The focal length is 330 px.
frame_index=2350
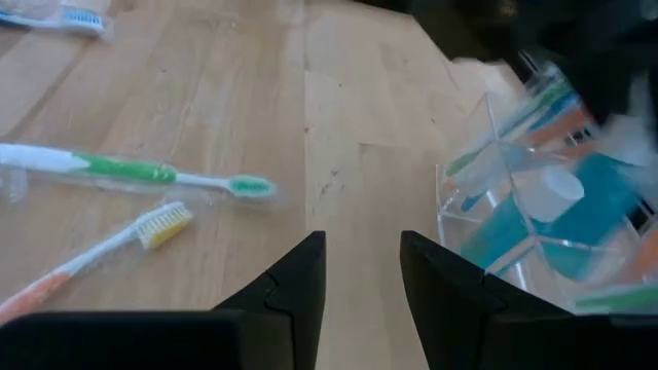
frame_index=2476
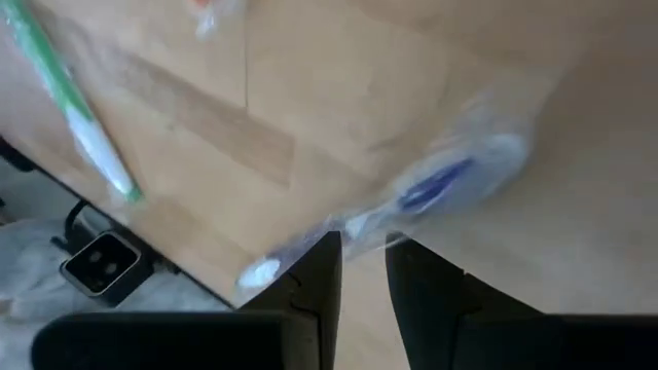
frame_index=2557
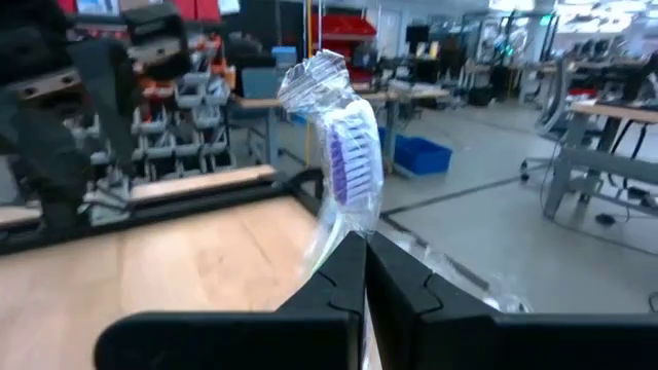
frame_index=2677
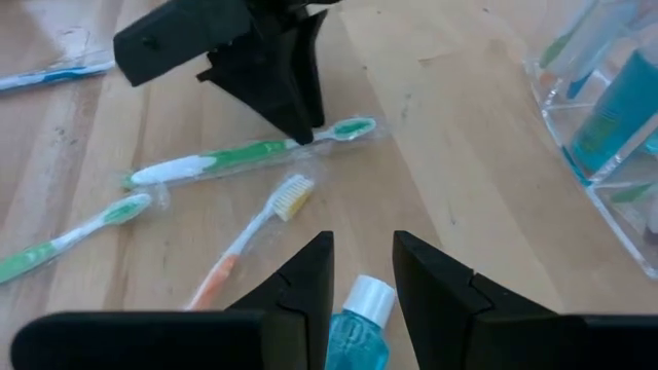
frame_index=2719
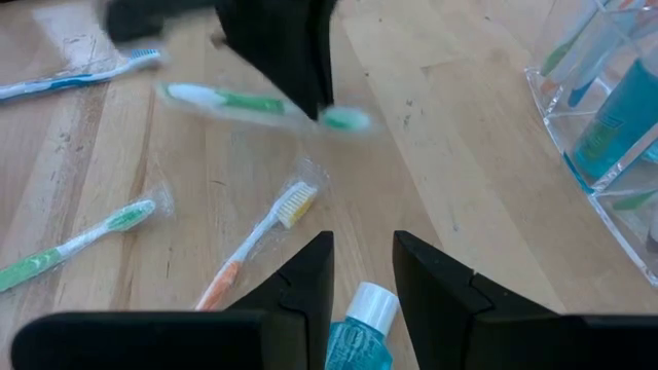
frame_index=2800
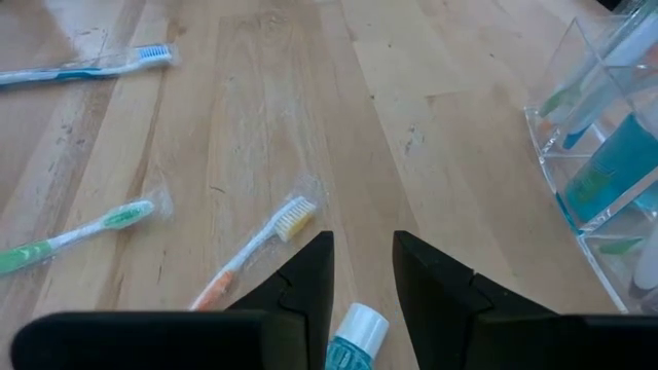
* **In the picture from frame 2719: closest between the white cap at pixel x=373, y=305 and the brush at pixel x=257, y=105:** white cap
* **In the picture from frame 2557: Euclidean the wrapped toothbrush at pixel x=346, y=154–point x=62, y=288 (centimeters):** 46.1
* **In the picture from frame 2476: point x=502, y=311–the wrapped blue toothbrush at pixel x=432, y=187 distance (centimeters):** 4.2
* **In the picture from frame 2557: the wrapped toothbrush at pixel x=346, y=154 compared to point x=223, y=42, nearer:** wrapped toothbrush at pixel x=346, y=154
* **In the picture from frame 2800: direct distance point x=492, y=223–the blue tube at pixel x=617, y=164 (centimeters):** 7.2
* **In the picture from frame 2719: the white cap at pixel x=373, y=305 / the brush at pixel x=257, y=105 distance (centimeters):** 19.0
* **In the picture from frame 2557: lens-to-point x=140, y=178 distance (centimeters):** 195.7
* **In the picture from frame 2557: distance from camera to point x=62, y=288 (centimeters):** 40.0
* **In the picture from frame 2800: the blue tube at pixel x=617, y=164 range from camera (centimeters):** 18.0
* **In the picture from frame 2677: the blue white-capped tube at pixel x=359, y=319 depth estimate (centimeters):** 15.6
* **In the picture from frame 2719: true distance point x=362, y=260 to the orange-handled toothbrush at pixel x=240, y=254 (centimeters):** 7.4
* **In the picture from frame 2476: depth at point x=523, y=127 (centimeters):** 7.5
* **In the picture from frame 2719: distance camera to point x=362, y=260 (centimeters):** 19.5
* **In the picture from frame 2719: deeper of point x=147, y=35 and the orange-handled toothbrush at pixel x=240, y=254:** orange-handled toothbrush at pixel x=240, y=254
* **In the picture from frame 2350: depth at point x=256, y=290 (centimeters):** 6.6
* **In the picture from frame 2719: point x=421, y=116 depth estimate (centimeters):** 25.3
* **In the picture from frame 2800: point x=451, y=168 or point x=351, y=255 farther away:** point x=451, y=168
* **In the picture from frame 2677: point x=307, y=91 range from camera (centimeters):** 23.9
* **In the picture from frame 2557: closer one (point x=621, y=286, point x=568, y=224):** point x=621, y=286
